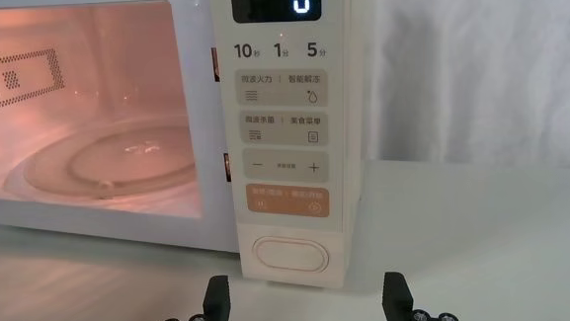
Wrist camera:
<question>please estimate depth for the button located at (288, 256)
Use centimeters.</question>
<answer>Close to 29.0 centimeters.</answer>
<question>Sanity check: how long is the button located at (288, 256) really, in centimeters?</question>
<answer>About 5.7 centimeters, I think.</answer>
